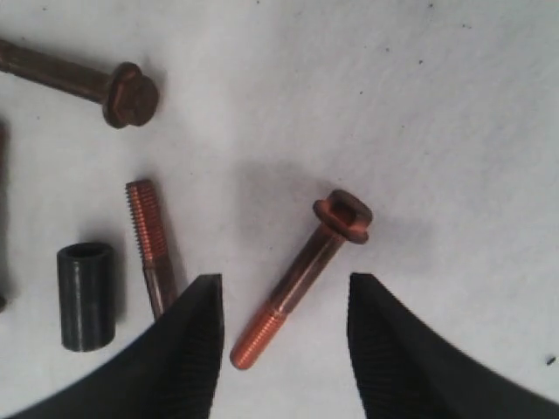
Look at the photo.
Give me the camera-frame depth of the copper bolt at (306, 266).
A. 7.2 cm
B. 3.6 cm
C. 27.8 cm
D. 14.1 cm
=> D.
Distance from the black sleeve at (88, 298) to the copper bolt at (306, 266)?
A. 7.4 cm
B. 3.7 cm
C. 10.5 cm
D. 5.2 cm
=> A.
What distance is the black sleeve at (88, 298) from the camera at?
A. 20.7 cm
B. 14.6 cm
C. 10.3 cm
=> B.
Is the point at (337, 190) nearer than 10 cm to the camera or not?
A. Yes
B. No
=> B.
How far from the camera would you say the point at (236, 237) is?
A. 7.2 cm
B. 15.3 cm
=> B.
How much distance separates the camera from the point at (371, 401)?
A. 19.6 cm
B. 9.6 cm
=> B.
